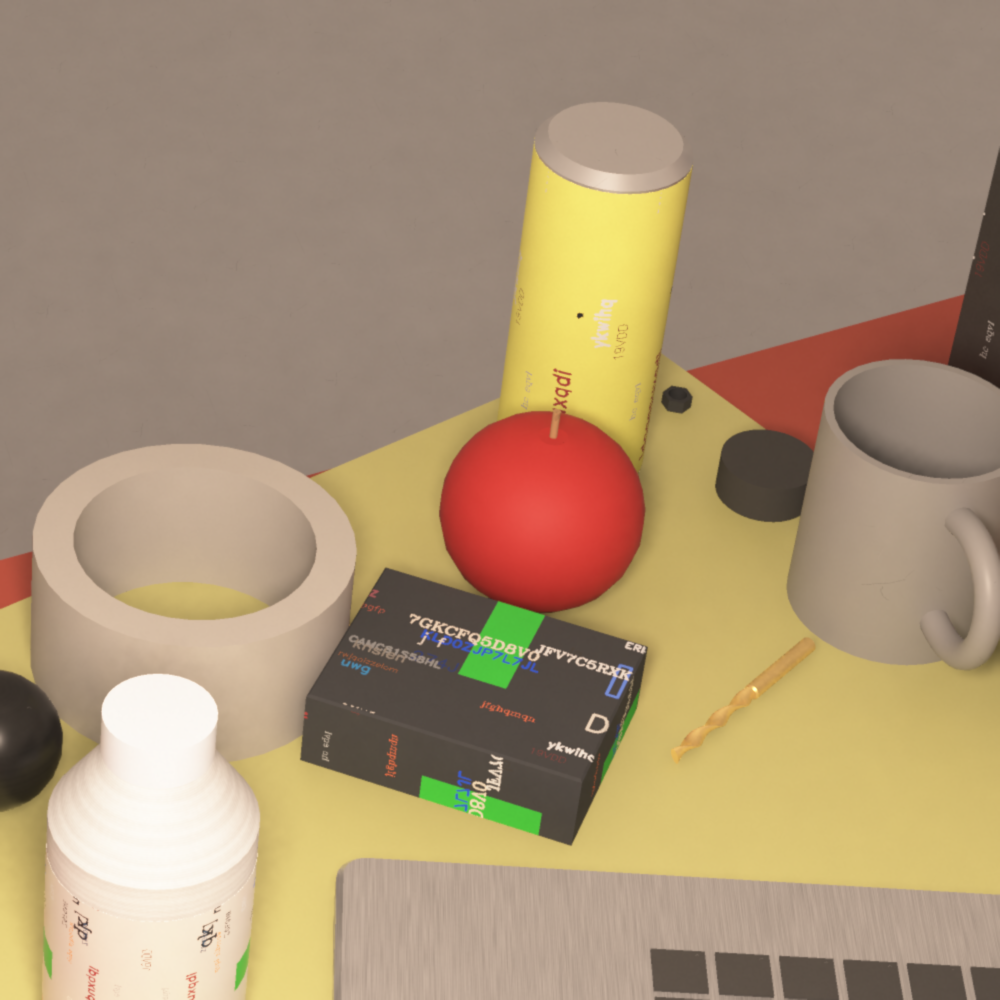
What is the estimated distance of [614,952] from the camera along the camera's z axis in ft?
3.029

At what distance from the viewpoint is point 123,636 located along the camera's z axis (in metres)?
0.956

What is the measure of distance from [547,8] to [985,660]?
7.327 feet

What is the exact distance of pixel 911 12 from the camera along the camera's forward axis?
10.682 ft

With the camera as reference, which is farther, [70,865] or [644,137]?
[644,137]

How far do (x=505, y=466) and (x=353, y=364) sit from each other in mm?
1647

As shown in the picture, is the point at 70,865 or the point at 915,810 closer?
the point at 70,865

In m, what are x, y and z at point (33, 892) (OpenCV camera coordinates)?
(-0.137, 0.115, 0.934)

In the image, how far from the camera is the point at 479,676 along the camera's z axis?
0.989 m

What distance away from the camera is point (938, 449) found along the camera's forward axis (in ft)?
3.549

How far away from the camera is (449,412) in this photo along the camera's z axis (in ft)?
8.612

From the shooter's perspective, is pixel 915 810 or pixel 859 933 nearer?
pixel 859 933

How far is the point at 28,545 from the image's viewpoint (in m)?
2.431

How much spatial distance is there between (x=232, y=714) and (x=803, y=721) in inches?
7.45

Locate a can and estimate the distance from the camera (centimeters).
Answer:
(597,268), 104.7 centimeters

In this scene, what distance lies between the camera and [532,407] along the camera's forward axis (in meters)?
1.089

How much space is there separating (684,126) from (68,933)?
2251 mm

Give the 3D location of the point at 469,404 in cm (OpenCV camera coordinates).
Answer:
(-2.5, -7.9, 263.7)
